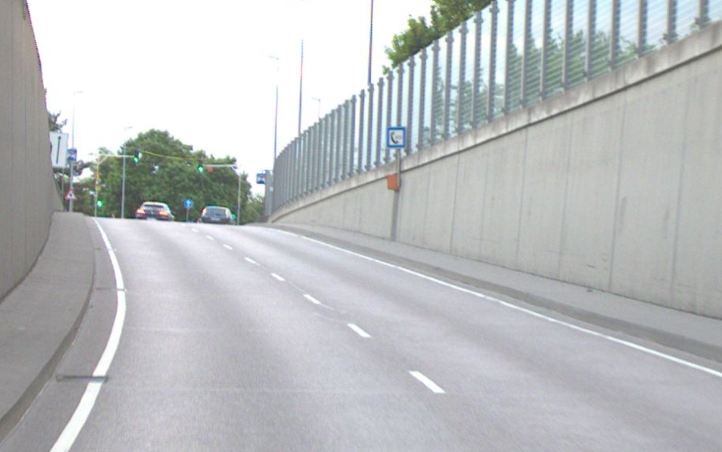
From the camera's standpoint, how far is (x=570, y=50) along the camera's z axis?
182ft

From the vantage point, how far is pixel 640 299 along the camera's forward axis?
144 ft

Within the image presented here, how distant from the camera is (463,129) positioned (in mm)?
69512

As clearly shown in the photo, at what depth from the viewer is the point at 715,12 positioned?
40820mm

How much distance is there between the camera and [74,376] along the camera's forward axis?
25618mm

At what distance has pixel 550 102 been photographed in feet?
188

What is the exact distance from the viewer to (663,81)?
143 ft

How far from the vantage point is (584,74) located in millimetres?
52816

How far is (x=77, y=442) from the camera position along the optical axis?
62.8ft
